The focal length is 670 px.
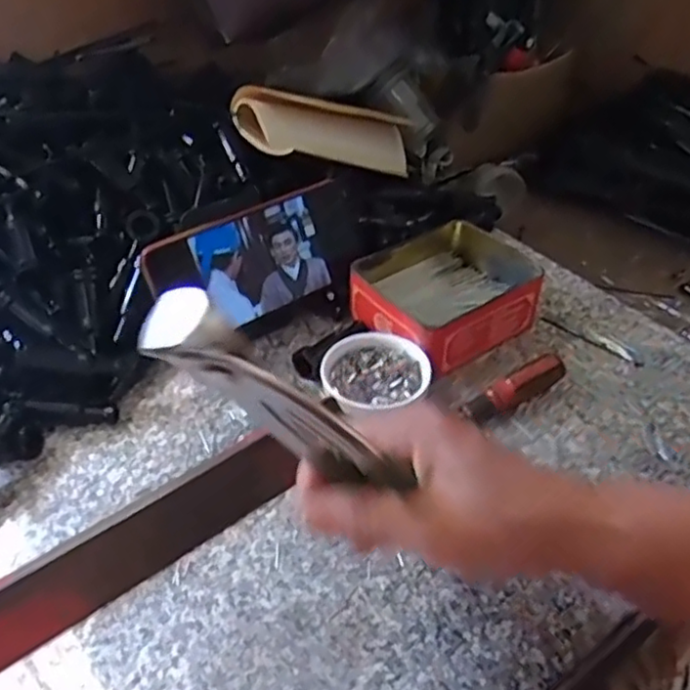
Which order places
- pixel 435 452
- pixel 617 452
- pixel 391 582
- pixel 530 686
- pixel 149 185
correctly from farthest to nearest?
pixel 149 185 > pixel 617 452 > pixel 391 582 > pixel 530 686 > pixel 435 452

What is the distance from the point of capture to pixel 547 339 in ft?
1.691

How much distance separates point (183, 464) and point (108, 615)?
0.101 metres

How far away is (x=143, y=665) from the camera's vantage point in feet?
1.078

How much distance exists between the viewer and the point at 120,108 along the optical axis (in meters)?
0.571

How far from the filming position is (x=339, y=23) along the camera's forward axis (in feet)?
2.278

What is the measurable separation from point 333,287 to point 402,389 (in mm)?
130

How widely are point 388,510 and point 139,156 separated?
0.396 metres

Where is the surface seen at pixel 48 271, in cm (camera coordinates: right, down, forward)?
(-21.3, -5.3, 47.8)

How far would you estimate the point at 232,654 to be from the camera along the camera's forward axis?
332 mm

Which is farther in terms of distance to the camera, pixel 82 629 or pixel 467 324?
pixel 467 324

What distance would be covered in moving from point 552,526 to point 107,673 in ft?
0.741

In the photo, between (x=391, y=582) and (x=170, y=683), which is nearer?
(x=170, y=683)

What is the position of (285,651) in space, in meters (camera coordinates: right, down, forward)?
(-0.030, 0.154, 0.334)

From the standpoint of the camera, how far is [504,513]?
0.869 feet

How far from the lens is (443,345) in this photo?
0.467 meters

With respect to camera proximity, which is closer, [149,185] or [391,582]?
[391,582]

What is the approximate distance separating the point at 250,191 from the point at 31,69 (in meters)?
0.215

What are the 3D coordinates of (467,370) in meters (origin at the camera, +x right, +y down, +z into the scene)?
(0.090, 0.019, 0.491)

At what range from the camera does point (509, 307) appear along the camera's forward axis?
0.495 m

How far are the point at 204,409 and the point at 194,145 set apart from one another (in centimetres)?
24.3

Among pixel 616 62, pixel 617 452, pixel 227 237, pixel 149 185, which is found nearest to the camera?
pixel 617 452

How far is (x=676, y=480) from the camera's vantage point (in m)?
0.417
